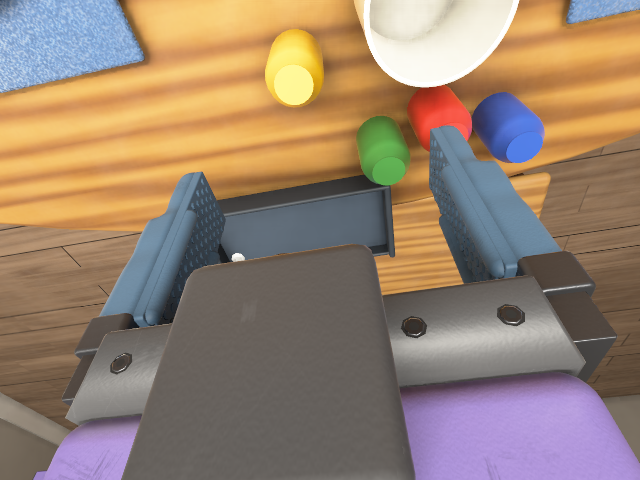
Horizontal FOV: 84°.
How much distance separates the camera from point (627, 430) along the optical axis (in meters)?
2.51

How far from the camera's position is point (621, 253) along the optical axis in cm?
161.2

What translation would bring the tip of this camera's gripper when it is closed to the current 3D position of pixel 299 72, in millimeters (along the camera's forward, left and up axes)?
(91, 14, 89)

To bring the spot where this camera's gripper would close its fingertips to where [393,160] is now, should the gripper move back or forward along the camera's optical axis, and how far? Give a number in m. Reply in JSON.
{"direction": "forward", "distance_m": 0.139}

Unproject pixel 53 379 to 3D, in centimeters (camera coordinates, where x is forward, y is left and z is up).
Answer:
(229.7, 171.9, -90.0)

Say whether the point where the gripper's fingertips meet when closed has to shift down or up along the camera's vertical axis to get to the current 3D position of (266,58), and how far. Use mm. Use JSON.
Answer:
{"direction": "up", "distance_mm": 124}

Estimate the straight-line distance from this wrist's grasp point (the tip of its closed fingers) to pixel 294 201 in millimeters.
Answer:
209

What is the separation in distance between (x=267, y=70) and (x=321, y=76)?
3.9 centimetres

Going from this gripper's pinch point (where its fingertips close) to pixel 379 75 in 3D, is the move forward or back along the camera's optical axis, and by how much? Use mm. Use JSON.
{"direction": "forward", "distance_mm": 153}

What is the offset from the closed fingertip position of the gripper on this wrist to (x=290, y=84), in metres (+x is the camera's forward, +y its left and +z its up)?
(0.096, 0.020, 0.083)

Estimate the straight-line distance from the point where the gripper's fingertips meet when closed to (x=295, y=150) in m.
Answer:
0.21

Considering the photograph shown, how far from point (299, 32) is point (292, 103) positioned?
6.3 centimetres

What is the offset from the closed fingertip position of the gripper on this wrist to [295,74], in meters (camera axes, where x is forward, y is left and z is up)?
(0.091, 0.016, 0.088)

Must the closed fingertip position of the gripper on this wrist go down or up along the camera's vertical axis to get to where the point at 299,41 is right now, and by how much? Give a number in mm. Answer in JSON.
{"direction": "up", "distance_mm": 117}

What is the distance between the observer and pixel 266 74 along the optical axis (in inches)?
10.15

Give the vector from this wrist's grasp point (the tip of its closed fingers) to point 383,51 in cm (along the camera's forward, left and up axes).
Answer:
(8.6, -4.4, 10.1)

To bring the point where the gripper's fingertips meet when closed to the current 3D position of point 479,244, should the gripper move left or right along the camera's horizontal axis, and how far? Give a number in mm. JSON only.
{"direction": "right", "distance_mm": 43}

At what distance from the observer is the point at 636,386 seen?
255.4 cm

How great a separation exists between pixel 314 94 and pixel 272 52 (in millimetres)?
42

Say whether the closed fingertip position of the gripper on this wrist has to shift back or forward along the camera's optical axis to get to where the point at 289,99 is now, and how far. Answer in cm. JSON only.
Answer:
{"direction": "forward", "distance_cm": 10.3}
